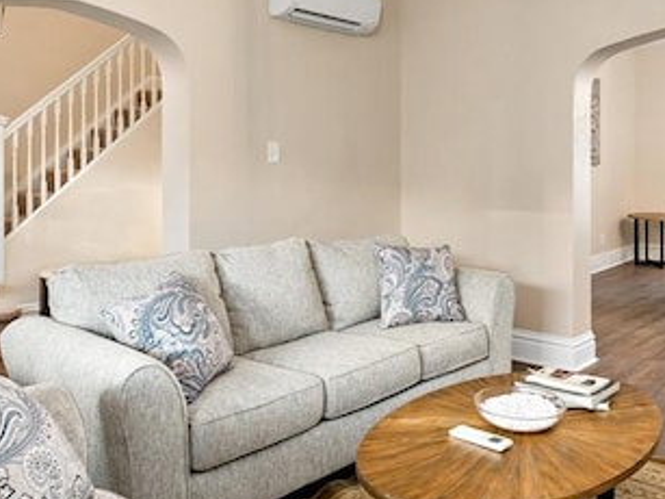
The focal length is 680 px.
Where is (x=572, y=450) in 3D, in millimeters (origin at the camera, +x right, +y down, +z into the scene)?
(672, 561, 1826)

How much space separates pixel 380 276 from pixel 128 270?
1197 millimetres

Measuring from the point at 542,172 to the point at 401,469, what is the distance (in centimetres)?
278

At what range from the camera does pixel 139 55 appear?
20.8 ft

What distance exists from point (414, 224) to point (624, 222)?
4.47 meters

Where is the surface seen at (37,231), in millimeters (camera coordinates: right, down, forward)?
(-2013, -140, 5270)

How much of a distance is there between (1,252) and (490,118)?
3415 millimetres

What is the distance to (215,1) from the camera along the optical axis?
3803mm

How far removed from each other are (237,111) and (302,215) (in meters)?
0.75

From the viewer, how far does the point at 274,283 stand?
3.20 metres

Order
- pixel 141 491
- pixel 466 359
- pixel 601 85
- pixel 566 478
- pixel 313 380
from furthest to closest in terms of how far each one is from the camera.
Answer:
1. pixel 601 85
2. pixel 466 359
3. pixel 313 380
4. pixel 141 491
5. pixel 566 478

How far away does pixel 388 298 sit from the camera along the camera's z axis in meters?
3.36

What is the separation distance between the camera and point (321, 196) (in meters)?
4.38

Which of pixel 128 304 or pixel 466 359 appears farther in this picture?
pixel 466 359

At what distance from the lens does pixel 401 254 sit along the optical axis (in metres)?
3.49

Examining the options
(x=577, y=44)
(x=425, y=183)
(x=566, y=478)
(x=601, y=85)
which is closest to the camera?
(x=566, y=478)

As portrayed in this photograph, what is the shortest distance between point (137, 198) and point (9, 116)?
165 centimetres

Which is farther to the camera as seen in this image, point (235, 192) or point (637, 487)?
point (235, 192)

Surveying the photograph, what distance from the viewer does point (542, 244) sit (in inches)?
164

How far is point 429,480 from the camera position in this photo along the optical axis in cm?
173

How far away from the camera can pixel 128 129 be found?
5709 millimetres

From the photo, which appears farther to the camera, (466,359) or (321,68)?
(321,68)

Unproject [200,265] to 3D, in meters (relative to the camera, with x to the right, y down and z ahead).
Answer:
(-0.54, 0.07, 3.08)
